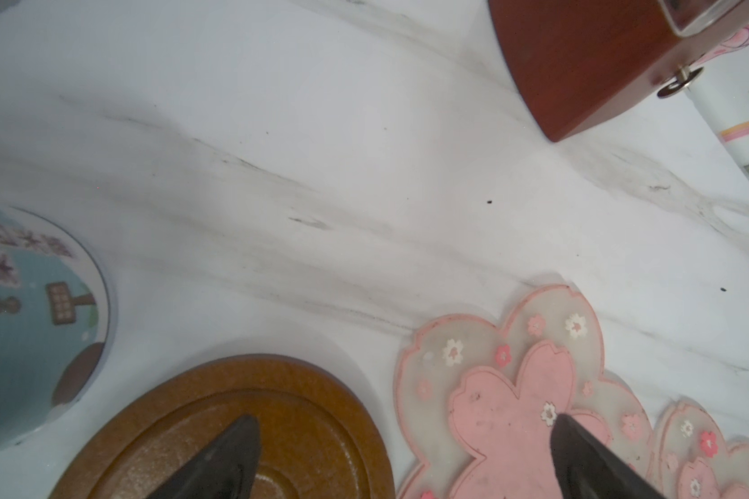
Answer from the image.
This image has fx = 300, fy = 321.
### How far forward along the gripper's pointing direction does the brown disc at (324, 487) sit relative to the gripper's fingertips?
0.3 in

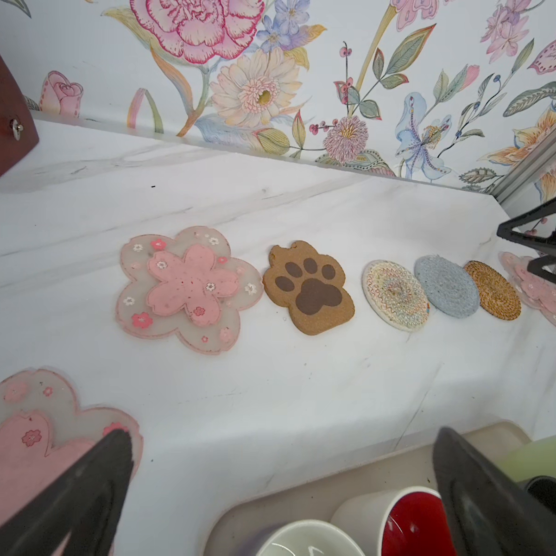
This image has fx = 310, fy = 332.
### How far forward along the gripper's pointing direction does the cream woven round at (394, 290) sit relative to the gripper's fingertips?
12.4 in

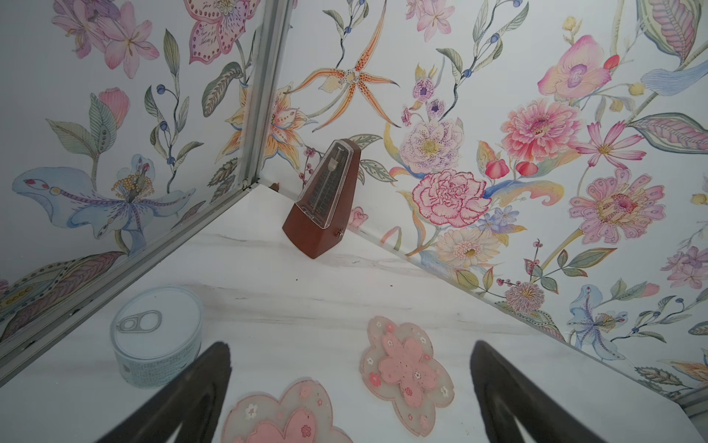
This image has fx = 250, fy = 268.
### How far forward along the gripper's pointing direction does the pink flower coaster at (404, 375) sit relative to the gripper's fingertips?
6.6 in

